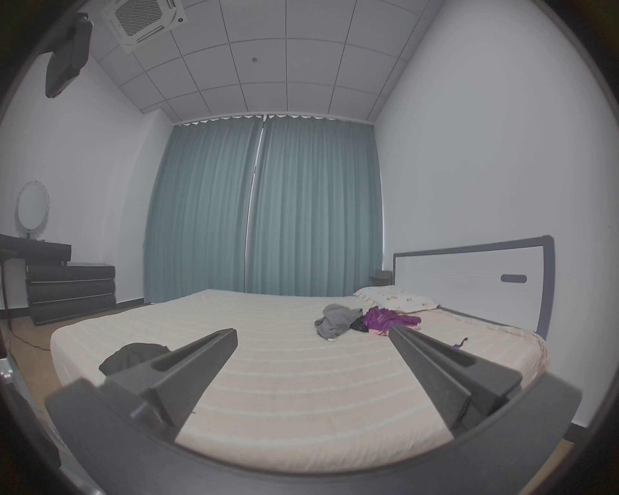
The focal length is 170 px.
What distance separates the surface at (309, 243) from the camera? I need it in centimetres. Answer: 196.4 centimetres
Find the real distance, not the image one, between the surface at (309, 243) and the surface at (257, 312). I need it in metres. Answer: 1.117 metres
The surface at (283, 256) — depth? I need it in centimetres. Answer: 193.4 centimetres
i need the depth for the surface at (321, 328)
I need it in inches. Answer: 28.8 inches
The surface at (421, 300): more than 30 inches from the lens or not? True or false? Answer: true
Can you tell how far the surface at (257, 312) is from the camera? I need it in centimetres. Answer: 100.5 centimetres
